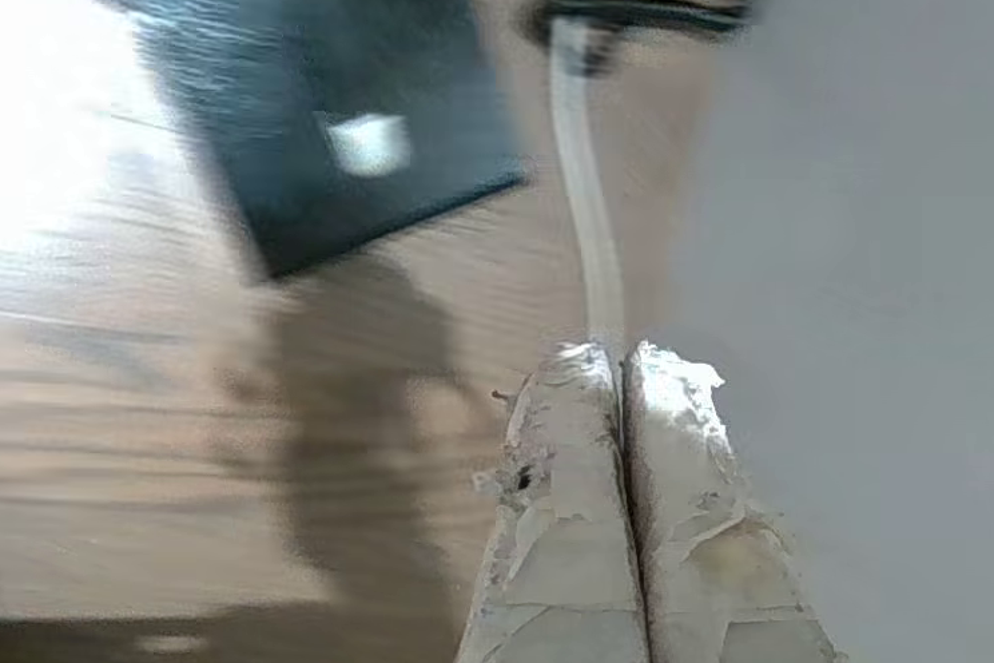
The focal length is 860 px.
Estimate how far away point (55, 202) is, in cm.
51.9
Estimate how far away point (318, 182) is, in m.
0.441
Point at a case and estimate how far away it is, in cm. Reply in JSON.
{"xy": [326, 87], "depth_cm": 42.7}
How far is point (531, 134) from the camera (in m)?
0.623
